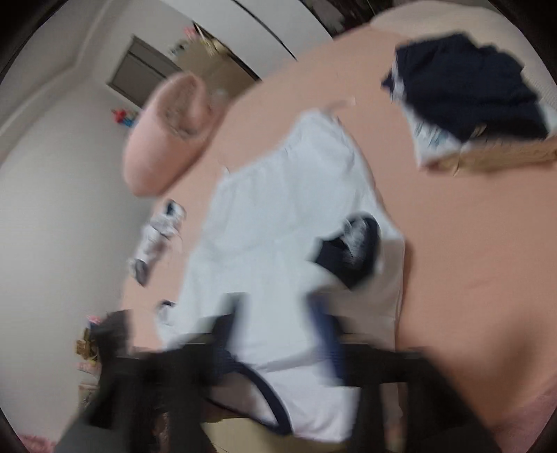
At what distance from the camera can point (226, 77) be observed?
59.53 inches

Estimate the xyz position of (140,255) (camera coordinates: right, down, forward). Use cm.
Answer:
(-46.6, 4.4, 61.9)

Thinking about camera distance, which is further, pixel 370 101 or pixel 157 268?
pixel 157 268

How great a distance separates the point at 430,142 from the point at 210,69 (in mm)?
2109

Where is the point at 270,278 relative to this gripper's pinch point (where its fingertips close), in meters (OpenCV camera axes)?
(-0.010, 0.008, 0.137)

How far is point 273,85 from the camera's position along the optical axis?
30.06 inches

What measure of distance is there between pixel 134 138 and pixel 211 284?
94.9cm

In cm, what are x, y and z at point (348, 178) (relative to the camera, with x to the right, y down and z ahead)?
(9.2, -8.4, 26.0)

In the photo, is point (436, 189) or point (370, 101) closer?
point (436, 189)

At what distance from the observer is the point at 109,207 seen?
1684mm

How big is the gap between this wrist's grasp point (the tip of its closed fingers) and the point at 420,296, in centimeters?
12.3

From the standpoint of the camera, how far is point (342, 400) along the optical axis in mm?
142

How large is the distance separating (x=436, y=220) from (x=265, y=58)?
195.8cm

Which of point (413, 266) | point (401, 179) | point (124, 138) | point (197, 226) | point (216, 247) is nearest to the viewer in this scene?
point (413, 266)

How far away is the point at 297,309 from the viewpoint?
0.219m

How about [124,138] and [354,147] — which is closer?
[354,147]

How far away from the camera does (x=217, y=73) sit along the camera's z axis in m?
1.467

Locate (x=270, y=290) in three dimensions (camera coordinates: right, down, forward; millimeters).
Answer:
(-9, 58, 257)

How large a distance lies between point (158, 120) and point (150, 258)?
0.617 metres

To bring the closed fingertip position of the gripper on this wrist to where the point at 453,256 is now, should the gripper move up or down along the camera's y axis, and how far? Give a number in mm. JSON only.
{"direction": "up", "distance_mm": 24}

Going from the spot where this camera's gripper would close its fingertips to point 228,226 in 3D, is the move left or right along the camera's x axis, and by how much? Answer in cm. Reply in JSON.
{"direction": "left", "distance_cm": 9.2}

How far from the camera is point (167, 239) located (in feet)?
1.968

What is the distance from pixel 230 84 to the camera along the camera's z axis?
1572mm

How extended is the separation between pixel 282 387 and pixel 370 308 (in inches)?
4.68

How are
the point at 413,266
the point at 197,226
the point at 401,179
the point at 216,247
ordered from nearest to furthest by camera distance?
1. the point at 413,266
2. the point at 401,179
3. the point at 216,247
4. the point at 197,226

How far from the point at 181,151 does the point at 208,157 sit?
10.04 inches

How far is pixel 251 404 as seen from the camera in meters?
0.190
